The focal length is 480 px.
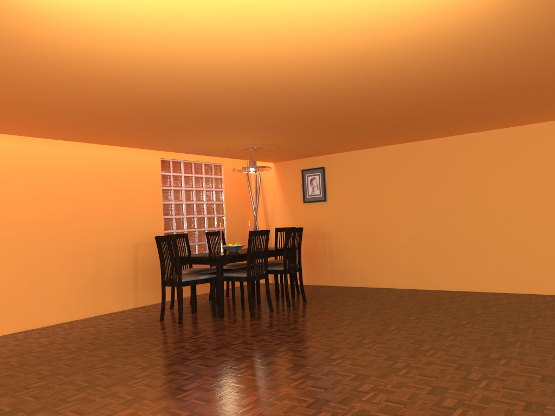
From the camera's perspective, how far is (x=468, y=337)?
3321 millimetres

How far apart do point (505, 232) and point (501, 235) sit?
0.06 m

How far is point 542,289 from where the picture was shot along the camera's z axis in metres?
4.81

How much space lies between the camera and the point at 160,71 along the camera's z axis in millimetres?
2597

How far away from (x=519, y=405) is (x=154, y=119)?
301 centimetres

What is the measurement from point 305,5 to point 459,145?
153 inches

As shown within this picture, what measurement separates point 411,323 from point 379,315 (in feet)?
1.35

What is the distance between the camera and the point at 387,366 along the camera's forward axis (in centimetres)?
276

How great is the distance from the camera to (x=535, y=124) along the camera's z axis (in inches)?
190

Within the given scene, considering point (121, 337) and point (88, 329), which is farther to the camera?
point (88, 329)

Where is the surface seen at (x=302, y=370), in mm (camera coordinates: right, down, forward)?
(142, 941, 2776)

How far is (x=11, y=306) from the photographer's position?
432cm

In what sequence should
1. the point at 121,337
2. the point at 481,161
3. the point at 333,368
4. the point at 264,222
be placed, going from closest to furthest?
the point at 333,368 < the point at 121,337 < the point at 481,161 < the point at 264,222

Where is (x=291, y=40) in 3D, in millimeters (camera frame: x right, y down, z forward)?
(68, -788, 2266)

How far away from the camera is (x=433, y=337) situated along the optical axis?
3356 mm

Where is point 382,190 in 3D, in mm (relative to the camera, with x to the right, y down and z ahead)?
(1280, -214, 5834)

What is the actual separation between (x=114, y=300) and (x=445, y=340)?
11.4 ft

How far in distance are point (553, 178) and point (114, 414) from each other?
4.46 m

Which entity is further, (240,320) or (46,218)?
(46,218)

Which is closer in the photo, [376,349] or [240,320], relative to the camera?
[376,349]

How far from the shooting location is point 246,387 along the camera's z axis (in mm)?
2542

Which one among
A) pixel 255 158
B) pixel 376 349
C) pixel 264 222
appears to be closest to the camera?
pixel 376 349

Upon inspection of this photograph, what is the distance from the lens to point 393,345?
10.6 feet
